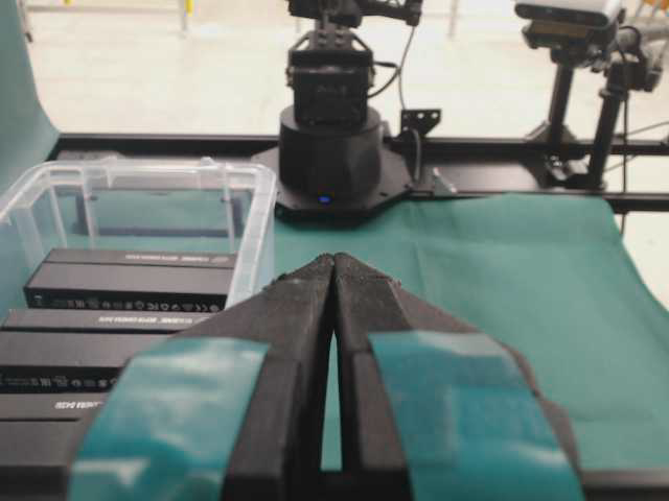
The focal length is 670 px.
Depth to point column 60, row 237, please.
593 mm
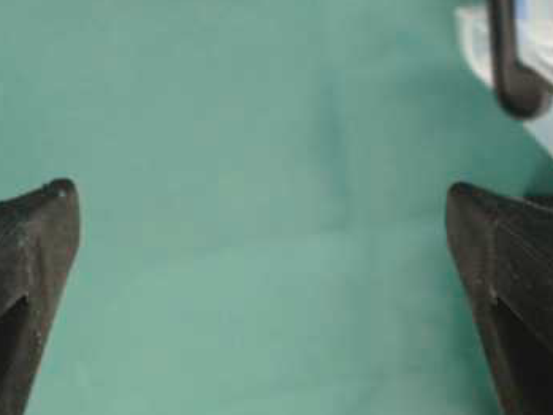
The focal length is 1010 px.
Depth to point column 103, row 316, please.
464 mm
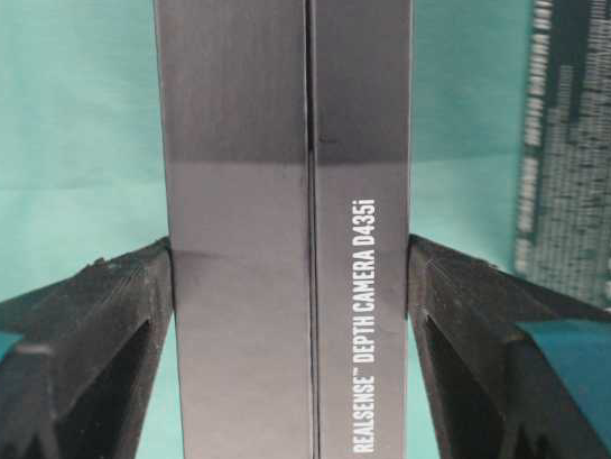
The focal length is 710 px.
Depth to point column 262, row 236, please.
149 mm
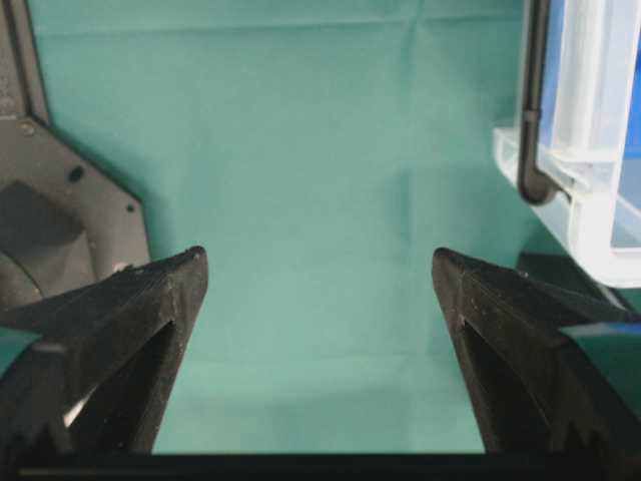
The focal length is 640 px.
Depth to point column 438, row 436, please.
516 mm
